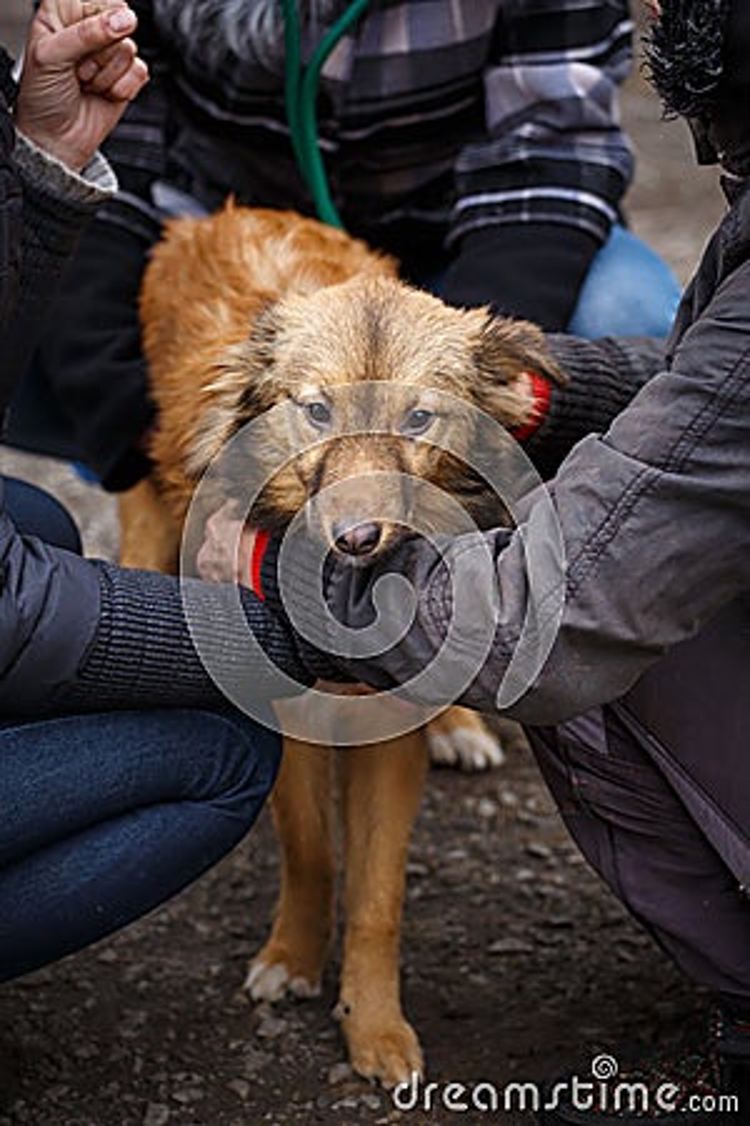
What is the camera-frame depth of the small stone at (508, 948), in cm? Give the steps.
Opposite edges: (488, 947), (533, 947)
Real size parallel to the image plane ≈ 8.6 cm
Size in pixels = 533 - 488 = 45 px
Focal length ≈ 1810 px
Depth = focal length · real size / size in pixels = 1810 · 8.6 / 45 = 345.9 cm
